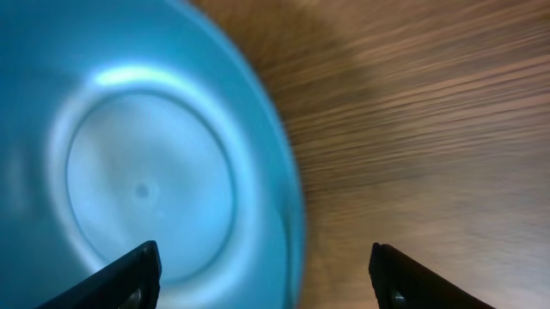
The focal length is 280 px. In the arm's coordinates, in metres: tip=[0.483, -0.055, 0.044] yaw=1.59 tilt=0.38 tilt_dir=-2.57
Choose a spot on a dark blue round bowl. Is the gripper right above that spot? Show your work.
Dark blue round bowl: at (147, 172)
Going straight down, the gripper lands at: (292, 210)
Offset right in the picture ≈ -0.087 m
Offset up in the picture ≈ 0.016 m
Picture right, in the arm's axes = (cos(yaw), sin(yaw)) = (cos(1.59), sin(1.59)) = (-0.019, 1.000)
Picture up, in the arm's axes = (-sin(yaw), cos(yaw)) = (-1.000, -0.019)
Move = offset right × picture right + offset up × picture up = -0.087 × (-0.019, 1.000) + 0.016 × (-1.000, -0.019) = (-0.014, -0.087) m
New position = tip + move = (0.483, -0.055) + (-0.014, -0.087) = (0.469, -0.142) m
Distance to move = √((-0.014)² + (-0.087)²) = 0.088 m
Lined up (within 0.02 m)? 0.088 ≥ 0.02, so no
